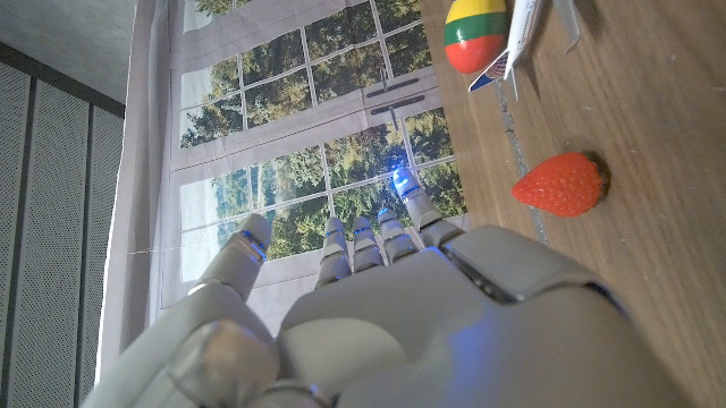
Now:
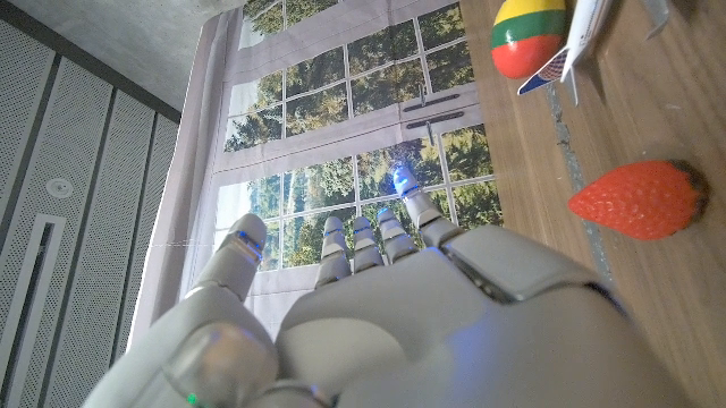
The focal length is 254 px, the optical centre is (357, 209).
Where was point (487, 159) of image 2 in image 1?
[447, 141]
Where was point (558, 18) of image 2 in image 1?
[500, 20]
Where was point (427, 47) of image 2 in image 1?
[385, 29]
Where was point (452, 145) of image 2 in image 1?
[415, 129]
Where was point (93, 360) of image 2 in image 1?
[55, 383]
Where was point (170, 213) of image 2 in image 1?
[127, 219]
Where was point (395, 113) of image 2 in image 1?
[359, 99]
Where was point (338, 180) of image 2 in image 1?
[307, 170]
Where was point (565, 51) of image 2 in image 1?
[506, 53]
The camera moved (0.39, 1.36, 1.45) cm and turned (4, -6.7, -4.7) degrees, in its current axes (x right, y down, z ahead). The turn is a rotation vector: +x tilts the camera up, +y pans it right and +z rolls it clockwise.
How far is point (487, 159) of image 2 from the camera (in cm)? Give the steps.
Same point in image 1: (447, 141)
Lens distortion: small
Without the rotation = (447, 141) rotated by (-4, 6.7, 4.7) degrees = (485, 166)
Disparity in y = 166 - 159 = 7 px, too small to triangulate
Estimated depth: about 51.3 cm
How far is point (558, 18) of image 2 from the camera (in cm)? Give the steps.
Same point in image 1: (500, 20)
Lens distortion: small, but non-square pixels can throw off triangulation
Estimated depth: about 20.7 cm
